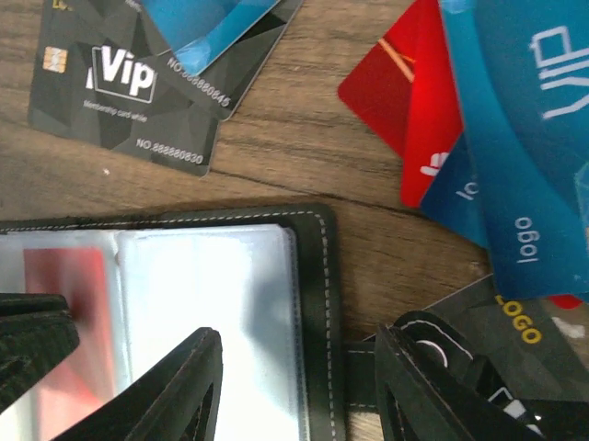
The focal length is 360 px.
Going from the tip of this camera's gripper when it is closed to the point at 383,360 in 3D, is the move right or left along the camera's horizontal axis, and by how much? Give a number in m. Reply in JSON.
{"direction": "right", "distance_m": 0.021}

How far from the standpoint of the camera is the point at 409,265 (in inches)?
4.00

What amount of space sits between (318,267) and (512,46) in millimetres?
76

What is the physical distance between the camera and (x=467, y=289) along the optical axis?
0.097 m

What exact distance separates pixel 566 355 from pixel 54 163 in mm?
180

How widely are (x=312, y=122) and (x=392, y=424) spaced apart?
8.3 cm

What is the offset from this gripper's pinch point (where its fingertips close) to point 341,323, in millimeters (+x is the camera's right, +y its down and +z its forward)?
(13, -3, 13)

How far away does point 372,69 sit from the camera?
0.100 meters

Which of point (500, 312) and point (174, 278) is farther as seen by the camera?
point (174, 278)

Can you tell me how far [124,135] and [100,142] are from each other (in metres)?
0.011

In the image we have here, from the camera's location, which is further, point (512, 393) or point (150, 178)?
point (150, 178)

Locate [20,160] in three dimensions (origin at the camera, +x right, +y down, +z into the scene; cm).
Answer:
(-11.2, -2.5, 14.6)

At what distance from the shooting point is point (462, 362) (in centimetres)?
9.9

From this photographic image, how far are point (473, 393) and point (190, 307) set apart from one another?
8.5cm

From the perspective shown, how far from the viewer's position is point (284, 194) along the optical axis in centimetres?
11.2

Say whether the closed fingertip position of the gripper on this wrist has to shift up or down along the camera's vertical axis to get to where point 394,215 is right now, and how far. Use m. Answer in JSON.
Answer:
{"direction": "up", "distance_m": 0.036}

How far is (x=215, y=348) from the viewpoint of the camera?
0.306ft

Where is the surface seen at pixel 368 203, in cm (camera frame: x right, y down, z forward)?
(2.2, -0.5, 10.4)

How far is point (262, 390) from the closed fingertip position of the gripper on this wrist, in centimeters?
2.7

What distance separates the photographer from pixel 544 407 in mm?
94

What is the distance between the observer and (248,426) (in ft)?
0.376

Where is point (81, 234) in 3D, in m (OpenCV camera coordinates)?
(-0.078, 0.005, 0.131)

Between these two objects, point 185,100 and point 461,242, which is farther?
point 185,100

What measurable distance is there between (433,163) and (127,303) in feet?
0.359

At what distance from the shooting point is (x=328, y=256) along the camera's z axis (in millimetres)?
107
